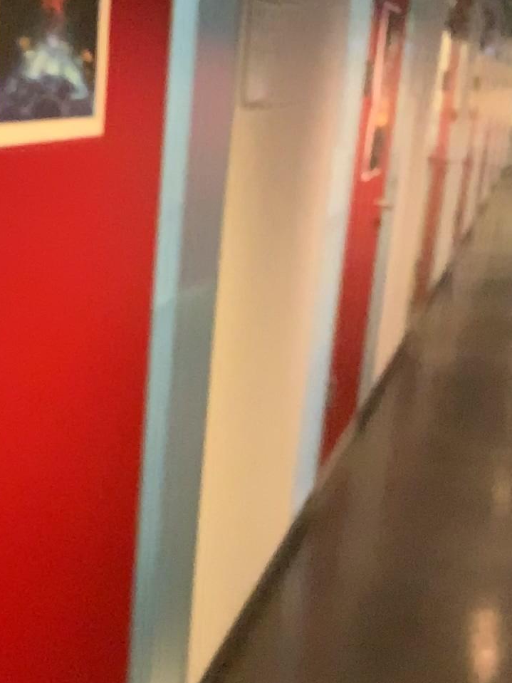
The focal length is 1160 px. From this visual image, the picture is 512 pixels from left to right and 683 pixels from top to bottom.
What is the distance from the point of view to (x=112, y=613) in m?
2.08

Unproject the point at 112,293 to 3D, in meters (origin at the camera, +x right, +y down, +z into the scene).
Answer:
(-0.23, -0.08, 1.86)

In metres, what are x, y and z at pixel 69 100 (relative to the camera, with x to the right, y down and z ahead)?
(-0.25, -0.33, 1.58)

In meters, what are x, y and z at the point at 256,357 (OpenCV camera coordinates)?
(0.00, 0.04, 2.95)

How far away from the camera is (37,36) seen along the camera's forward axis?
1.48 m

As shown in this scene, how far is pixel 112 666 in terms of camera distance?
2.13 m

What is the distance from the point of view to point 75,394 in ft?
5.77

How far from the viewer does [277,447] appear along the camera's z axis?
339cm

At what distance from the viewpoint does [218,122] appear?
95.5 inches

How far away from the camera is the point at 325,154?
11.7 feet

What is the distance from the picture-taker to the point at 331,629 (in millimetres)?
3436

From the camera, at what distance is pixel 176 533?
8.94 feet
